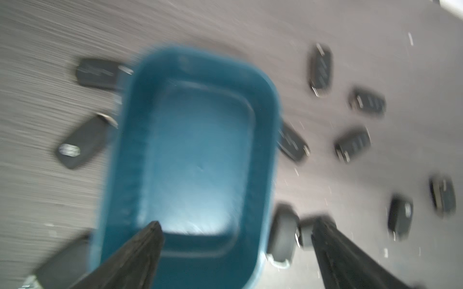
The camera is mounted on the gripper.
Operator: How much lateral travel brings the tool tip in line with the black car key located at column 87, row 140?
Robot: 17.5 centimeters left.
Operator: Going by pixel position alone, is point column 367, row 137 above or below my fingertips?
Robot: Above.
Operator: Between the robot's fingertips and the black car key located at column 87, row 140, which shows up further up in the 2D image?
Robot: The black car key located at column 87, row 140.
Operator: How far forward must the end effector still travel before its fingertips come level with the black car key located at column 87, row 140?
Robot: 10.9 centimeters.
